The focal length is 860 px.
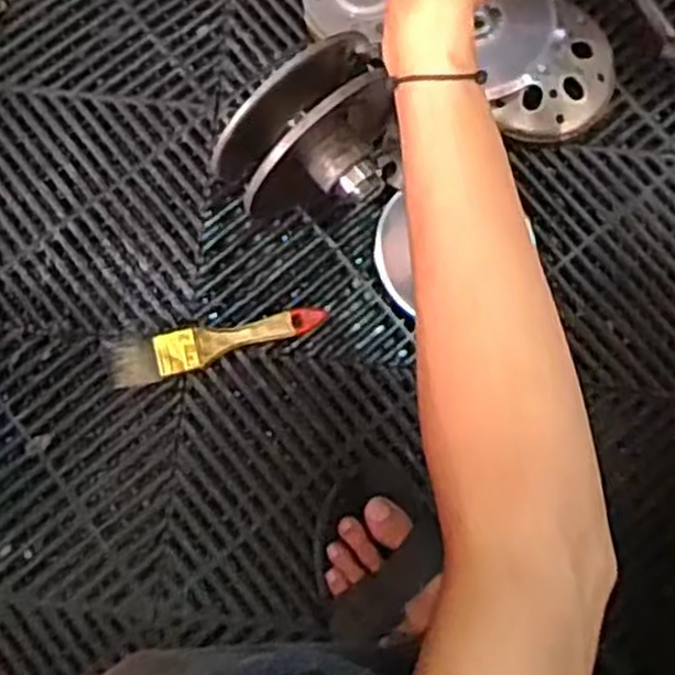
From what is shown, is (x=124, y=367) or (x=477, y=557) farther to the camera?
(x=124, y=367)

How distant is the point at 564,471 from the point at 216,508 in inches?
14.22

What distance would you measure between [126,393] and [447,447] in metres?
0.365

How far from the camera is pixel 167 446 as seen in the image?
0.693m

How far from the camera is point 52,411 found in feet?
2.253

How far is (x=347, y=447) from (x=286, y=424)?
51mm

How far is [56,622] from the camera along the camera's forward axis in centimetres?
67.8

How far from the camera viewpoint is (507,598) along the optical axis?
367 millimetres

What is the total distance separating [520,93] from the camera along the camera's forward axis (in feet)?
2.300

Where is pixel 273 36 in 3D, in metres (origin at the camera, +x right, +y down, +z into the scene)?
(-0.055, -0.260, 0.719)

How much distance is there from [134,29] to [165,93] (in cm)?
6.8

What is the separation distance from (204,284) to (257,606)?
0.251 meters

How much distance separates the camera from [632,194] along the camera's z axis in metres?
0.741

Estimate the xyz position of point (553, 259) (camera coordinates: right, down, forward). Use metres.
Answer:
(0.179, -0.067, 0.733)

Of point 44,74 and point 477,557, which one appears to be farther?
point 44,74

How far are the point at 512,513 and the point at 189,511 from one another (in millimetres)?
365

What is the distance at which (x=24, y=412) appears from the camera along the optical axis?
68.4cm

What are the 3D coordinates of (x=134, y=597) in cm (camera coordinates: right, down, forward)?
(-15.6, 19.5, 68.3)

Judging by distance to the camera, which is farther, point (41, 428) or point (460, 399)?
point (41, 428)

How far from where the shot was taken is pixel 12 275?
2.260 feet

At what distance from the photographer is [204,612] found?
68.7cm
